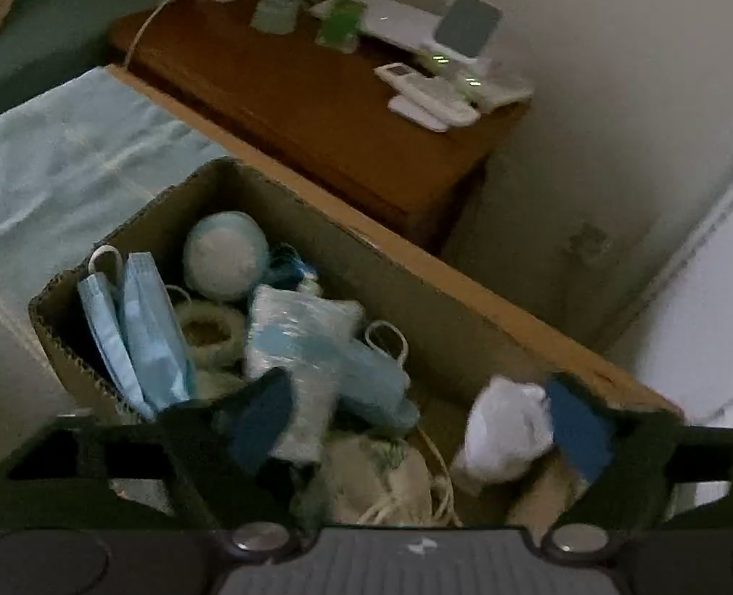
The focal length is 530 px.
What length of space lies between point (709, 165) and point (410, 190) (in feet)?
1.637

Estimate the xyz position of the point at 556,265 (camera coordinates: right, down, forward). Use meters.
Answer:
(0.340, -0.054, 0.928)

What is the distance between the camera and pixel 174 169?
359 mm

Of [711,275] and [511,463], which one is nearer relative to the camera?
[511,463]

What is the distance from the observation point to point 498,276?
3.306ft

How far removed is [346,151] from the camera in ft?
1.744

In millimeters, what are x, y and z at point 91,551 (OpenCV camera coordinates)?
(-33, 30, 52)

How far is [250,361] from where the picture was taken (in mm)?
226

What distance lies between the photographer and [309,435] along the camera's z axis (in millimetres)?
213

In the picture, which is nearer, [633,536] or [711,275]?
[633,536]

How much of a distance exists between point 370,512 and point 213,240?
0.143 meters

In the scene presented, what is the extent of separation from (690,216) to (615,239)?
14.6 cm

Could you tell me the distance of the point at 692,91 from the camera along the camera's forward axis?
2.078 feet

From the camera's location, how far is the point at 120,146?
0.360 m

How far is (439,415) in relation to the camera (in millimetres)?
282

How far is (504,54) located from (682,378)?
0.542 m

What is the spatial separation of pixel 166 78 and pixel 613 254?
743 mm

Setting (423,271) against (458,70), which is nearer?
(423,271)

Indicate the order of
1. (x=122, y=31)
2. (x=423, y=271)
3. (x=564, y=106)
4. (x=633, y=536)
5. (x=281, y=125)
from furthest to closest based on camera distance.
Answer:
(x=564, y=106), (x=122, y=31), (x=281, y=125), (x=423, y=271), (x=633, y=536)

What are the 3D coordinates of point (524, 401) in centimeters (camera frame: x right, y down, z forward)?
(6.5, 4.5, 21.8)

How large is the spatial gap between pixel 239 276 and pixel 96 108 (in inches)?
9.52

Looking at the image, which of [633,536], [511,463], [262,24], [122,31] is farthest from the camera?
[262,24]

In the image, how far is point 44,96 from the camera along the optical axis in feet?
1.218
